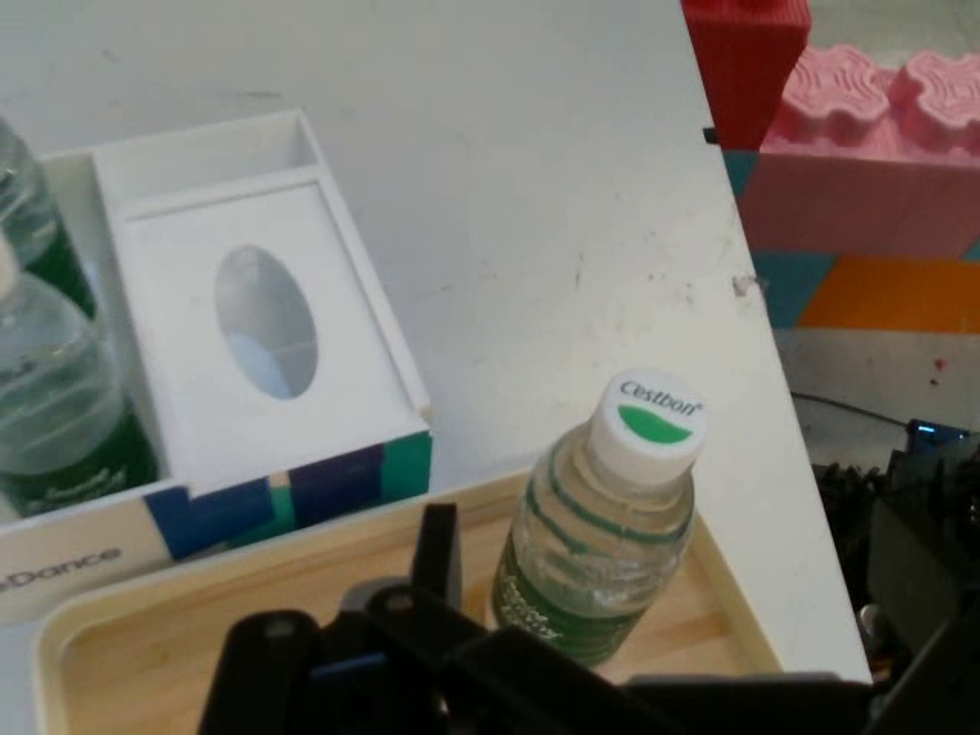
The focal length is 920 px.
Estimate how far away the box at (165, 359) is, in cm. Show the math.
True size ≈ 20.4 cm
Endpoints: (98, 147), (226, 548)
Size in pixels = √((226 − 98)² + (548 − 147)²) = 421 px
Depth = focal length × true size / size in pixels = 920 × 20.4 / 421 = 44.6 cm
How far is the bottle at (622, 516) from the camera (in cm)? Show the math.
True size ≈ 5.7 cm
Endpoints: (531, 473), (684, 546)
Size in pixels = √((684 − 531)² + (546 − 473)²) = 170 px
Depth = focal length × true size / size in pixels = 920 × 5.7 / 170 = 30.8 cm
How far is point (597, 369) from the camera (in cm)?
50.0
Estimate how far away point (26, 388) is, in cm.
30.7
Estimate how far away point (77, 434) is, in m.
0.331
